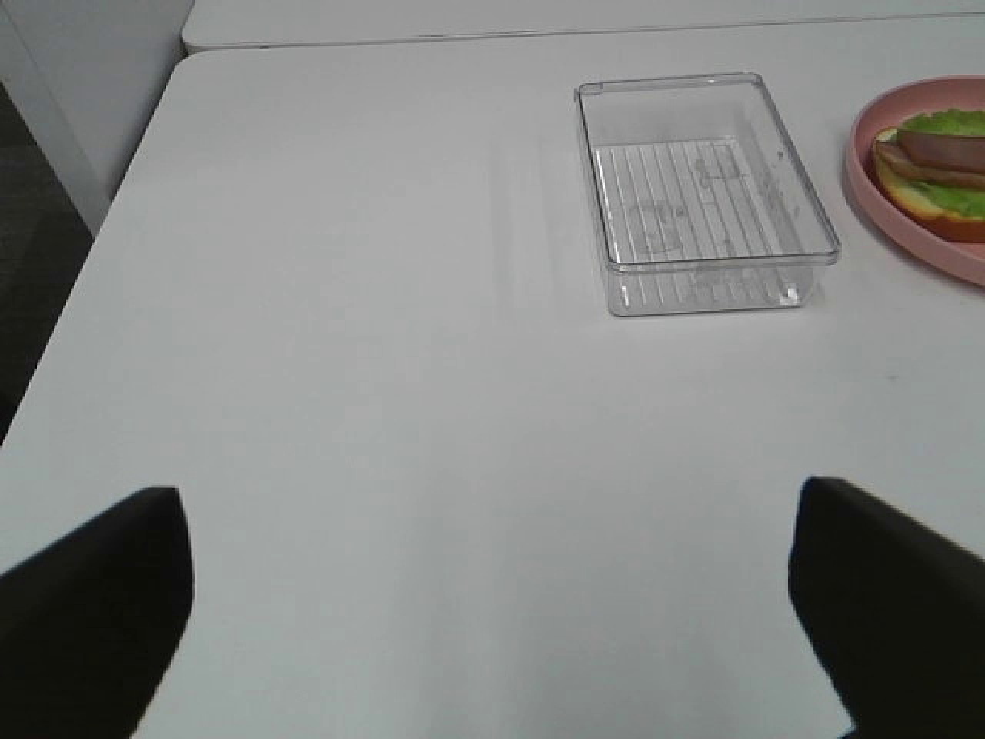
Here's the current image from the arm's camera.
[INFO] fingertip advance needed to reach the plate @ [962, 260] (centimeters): 33.9
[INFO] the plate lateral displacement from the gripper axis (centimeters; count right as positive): 28.8
